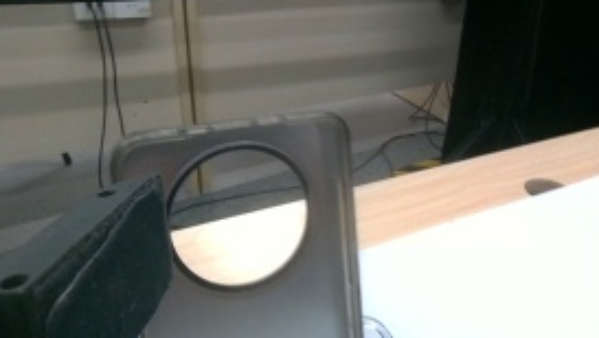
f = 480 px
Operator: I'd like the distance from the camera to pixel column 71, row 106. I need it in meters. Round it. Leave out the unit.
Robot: 1.28
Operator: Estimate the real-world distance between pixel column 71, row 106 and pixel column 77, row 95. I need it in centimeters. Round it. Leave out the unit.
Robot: 3
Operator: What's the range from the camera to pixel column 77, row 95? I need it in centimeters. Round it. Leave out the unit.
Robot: 128
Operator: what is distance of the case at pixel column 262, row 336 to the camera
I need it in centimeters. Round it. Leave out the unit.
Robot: 18
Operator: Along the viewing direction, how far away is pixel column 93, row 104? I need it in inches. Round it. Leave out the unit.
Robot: 51
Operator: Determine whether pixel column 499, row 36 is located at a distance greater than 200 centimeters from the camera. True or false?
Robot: False.
